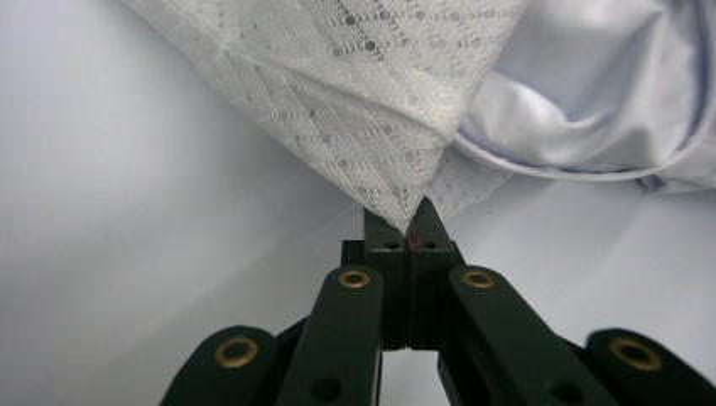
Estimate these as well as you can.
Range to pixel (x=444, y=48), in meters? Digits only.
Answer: 0.086
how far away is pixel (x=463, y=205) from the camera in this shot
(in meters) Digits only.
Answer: 0.155
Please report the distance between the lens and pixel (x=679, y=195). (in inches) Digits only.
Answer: 7.3
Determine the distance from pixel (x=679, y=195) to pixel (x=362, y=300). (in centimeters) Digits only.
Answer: 20.2
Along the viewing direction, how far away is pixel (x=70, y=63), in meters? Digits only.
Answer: 0.140
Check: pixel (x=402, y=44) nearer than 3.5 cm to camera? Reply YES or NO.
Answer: NO
